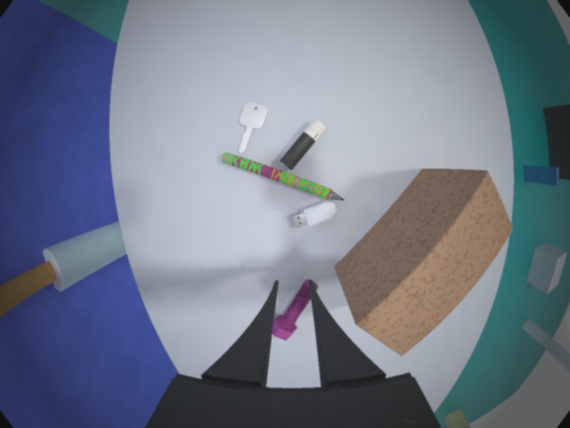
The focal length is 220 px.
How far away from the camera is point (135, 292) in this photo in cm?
50.2

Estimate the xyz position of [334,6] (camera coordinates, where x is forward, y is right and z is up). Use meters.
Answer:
(0.157, 0.055, 0.232)

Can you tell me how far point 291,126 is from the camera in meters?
0.188

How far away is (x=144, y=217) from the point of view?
21.3 cm

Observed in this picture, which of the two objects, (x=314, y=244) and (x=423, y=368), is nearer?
(x=314, y=244)

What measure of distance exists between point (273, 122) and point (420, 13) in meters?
0.252

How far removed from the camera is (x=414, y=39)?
15.8 cm

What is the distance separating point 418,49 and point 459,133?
108 mm

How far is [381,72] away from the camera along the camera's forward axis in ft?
0.563

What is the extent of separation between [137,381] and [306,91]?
0.775 m

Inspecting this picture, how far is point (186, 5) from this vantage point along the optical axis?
0.159 metres

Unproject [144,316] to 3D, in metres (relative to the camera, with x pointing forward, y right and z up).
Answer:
(0.513, -0.434, -0.318)

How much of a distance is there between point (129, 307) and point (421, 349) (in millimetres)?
691

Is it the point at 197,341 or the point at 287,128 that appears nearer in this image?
the point at 287,128

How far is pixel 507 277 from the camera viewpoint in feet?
2.893

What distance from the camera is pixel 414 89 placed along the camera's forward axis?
0.172 m
